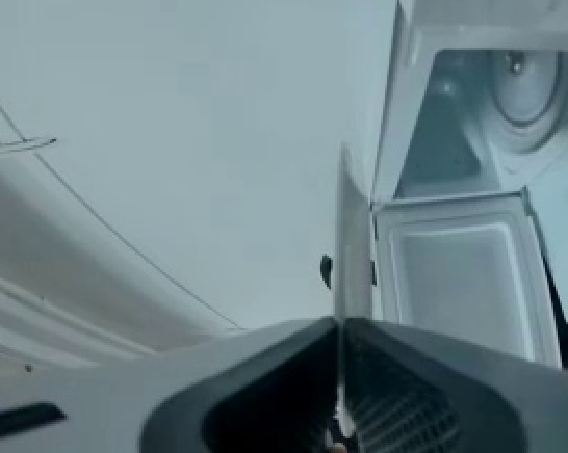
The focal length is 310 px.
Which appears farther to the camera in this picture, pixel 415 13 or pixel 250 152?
pixel 250 152

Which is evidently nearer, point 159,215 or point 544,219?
point 544,219

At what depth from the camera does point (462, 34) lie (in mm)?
144

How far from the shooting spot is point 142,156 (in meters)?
1.012

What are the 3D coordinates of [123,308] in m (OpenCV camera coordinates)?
(-1.404, 0.743, 2.740)

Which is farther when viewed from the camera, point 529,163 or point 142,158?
point 142,158

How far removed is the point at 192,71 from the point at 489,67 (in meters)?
0.665

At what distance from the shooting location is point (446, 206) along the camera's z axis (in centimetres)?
41.2

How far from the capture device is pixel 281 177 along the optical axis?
1045 millimetres

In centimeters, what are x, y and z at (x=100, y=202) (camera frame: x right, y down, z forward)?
(-77.3, -7.7, 128.2)

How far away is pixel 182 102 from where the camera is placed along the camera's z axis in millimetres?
805

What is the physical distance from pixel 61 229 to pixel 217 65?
4.559ft

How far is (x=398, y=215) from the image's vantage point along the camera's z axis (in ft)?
1.388

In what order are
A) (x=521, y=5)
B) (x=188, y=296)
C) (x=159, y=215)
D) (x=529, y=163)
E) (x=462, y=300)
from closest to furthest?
(x=521, y=5)
(x=529, y=163)
(x=462, y=300)
(x=159, y=215)
(x=188, y=296)

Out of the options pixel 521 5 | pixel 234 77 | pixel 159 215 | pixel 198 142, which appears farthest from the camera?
pixel 159 215

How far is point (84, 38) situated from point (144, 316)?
2714mm

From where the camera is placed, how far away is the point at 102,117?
874mm

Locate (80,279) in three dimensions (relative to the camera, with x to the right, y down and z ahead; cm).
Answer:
(-149.2, 42.7, 222.4)

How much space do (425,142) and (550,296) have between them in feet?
0.999

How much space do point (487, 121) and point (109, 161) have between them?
1135 millimetres

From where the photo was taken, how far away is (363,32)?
58.3 cm

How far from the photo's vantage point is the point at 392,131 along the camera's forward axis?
9.97 inches

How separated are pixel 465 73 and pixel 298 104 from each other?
443 mm
